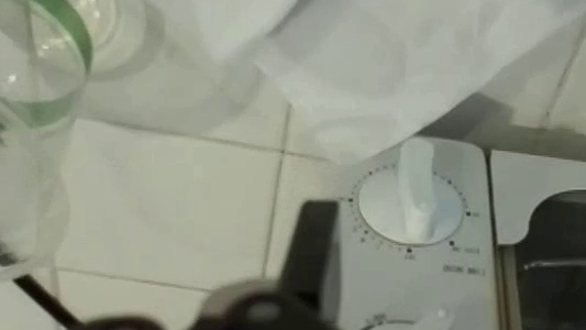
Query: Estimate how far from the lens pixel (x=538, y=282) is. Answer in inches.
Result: ~11.6 inches
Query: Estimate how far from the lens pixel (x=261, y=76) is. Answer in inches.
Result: ~13.8 inches
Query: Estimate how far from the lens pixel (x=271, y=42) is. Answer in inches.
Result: ~12.9 inches
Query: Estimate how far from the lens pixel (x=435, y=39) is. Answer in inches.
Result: ~12.0 inches
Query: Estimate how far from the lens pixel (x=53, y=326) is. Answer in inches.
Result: ~19.3 inches
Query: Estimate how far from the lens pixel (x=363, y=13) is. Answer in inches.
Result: ~12.2 inches
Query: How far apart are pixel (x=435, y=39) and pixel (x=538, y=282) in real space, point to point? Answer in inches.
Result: ~4.0 inches
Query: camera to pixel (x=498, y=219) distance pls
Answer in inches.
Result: ~11.8 inches
